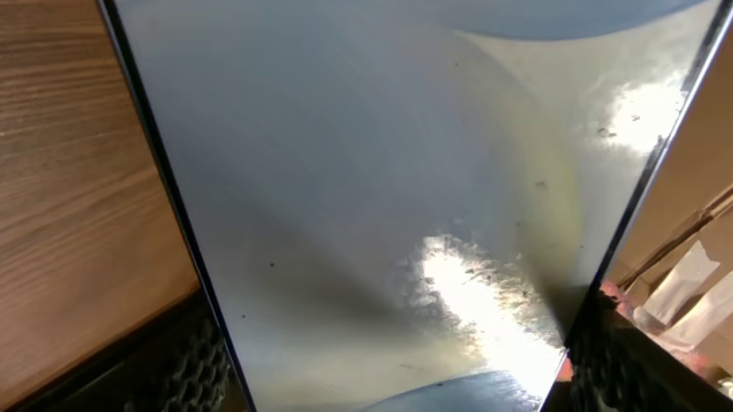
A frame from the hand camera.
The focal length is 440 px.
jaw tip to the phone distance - 56 mm.
